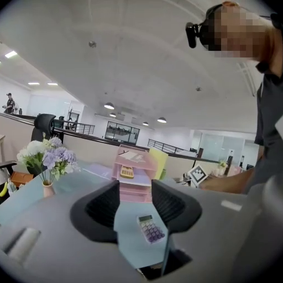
1. Let me know the depth of point (96,180).
54.1 cm
2. How long would a straight line from point (177,151) to point (78,98) be?
608.0 cm
3. Point (210,112) and point (151,163): which is further from the camera?
point (210,112)
4. For the log: distance between point (185,160) and point (96,180)?
115.2 cm
5. What is the depth value of point (177,151)?
498.7 cm
6. Please report the distance between the lens and point (176,170).
111.4 cm
7. From this vantage point, how far off is point (185,160)?
115.0 cm
8. distance point (176,170) and point (151,163)
76.4 cm
